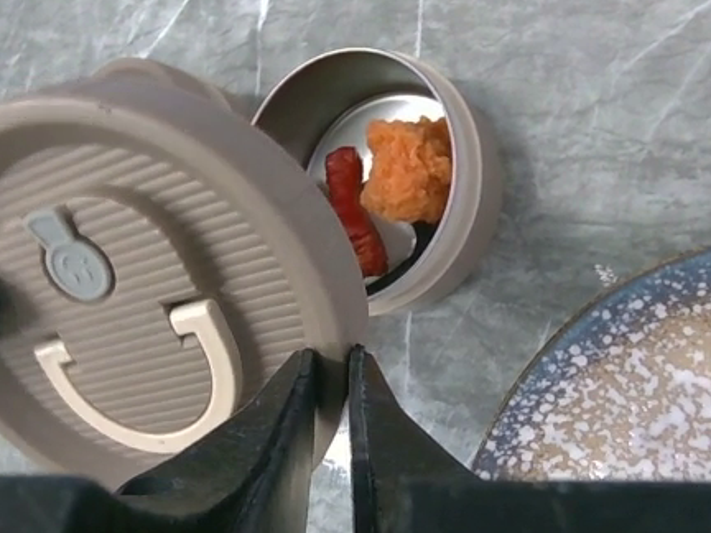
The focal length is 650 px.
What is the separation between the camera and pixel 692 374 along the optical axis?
0.241 meters

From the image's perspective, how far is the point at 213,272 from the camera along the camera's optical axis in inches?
5.98

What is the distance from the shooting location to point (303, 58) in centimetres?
35.4

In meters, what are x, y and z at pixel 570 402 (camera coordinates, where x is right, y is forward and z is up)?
(0.087, 0.260, -0.055)

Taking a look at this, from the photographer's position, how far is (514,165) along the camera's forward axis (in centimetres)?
29.1

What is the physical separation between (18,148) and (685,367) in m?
0.232

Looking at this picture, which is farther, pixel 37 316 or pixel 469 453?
pixel 469 453

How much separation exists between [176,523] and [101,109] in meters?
0.115

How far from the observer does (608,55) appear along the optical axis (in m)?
0.274

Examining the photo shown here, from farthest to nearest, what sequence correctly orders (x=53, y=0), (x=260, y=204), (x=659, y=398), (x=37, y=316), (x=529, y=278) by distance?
(x=53, y=0), (x=529, y=278), (x=659, y=398), (x=37, y=316), (x=260, y=204)

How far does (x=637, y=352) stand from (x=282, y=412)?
19.0cm

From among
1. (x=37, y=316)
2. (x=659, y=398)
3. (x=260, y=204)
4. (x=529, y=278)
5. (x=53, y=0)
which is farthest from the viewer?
(x=53, y=0)

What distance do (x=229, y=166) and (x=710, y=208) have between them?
20.1cm

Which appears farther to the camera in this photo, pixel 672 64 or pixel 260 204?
pixel 672 64

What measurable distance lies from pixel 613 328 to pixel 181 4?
320 mm

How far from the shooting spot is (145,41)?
0.421m

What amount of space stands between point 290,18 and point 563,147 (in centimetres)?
17.2

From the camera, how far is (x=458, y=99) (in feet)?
0.859

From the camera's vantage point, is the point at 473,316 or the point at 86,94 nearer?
the point at 86,94

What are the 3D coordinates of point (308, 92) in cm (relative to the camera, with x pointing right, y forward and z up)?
(-2.2, 30.0, 8.0)

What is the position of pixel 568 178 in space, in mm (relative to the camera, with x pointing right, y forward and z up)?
(91, 278, 38)

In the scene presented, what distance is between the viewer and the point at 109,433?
0.574 ft

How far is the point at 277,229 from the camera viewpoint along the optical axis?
0.135 metres
